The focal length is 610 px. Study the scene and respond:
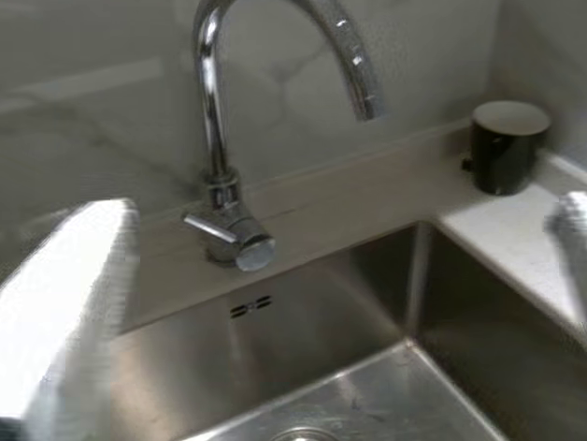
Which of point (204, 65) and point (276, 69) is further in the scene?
point (276, 69)

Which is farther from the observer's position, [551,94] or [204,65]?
[551,94]

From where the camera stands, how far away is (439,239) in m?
0.739

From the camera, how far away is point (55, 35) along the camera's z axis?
532 mm

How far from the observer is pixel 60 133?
58.0 cm

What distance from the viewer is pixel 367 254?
2.390 ft

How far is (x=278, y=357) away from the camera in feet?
2.420

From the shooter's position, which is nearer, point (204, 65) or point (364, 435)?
point (204, 65)

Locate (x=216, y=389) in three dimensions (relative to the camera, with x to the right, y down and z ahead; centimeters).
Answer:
(-9.1, 20.1, 71.2)

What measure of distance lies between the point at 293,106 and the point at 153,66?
17.4 cm

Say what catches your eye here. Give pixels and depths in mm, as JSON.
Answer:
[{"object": "tap", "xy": [210, 90], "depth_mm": 564}, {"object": "sink", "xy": [251, 342], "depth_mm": 704}]

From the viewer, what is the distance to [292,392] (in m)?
0.780

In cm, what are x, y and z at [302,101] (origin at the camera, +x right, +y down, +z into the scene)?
(1.0, -13.5, 70.3)

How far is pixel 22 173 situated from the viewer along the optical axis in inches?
22.88

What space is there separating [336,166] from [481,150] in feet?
0.586

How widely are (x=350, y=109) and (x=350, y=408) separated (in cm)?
37.5

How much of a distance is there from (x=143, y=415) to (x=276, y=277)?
215 mm

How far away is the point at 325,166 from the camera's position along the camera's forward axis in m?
0.769
